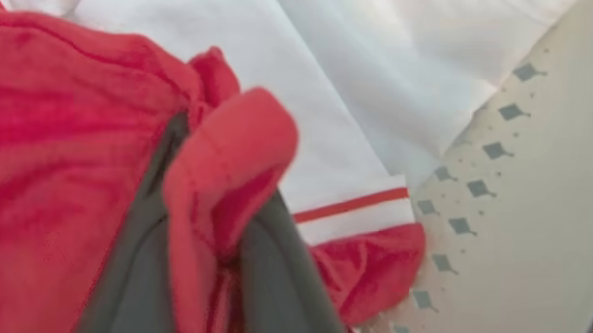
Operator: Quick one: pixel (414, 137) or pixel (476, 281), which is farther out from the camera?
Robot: Pixel (414, 137).
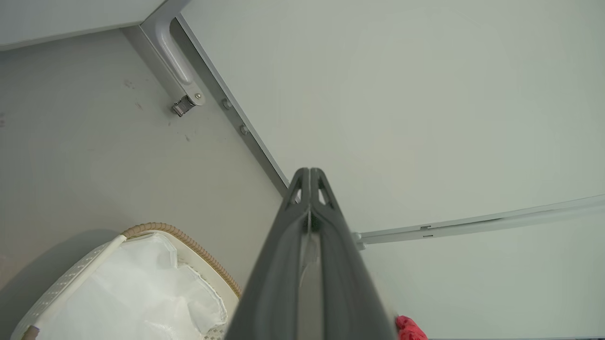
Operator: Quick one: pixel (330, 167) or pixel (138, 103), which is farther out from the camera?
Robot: Pixel (330, 167).
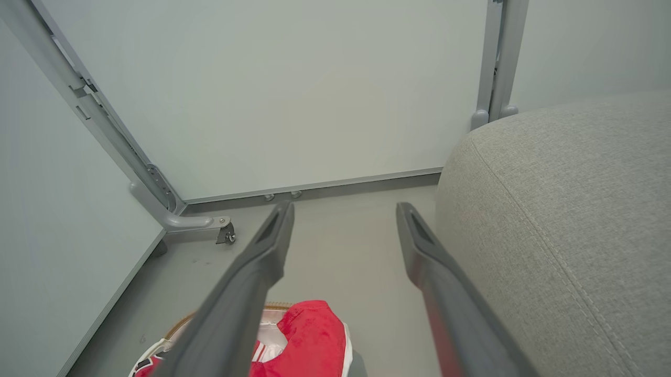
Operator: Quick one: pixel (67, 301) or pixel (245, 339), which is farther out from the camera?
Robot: Pixel (67, 301).
